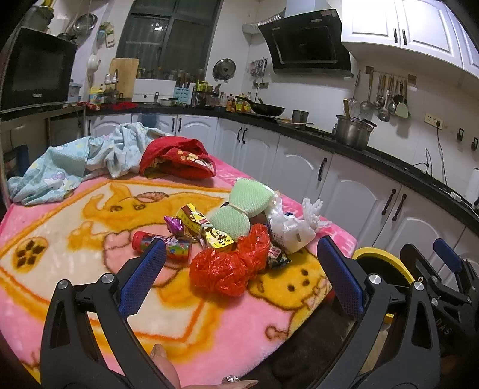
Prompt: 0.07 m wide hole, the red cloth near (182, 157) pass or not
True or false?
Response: false

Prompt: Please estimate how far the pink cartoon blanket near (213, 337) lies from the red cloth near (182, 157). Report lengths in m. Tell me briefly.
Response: About 0.427 m apart.

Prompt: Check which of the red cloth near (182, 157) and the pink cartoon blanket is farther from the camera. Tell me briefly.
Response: My answer is the red cloth.

